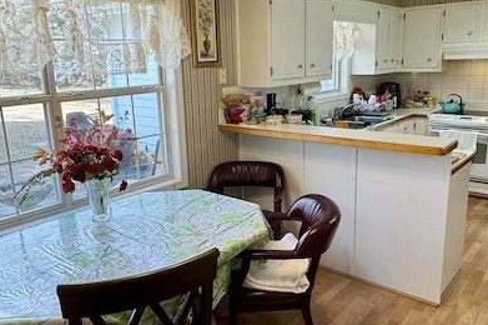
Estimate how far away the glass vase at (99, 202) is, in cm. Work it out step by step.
Opposite edges: (97, 178), (98, 222)
Physical size ≈ 22.6 cm
Size in pixels = sqrt((98 - 97)^2 + (222 - 178)^2) = 44 px
Focal length ≈ 410 px
Depth = focal length * physical size / size in pixels = 410 * 22.6 / 44 = 210.6 cm
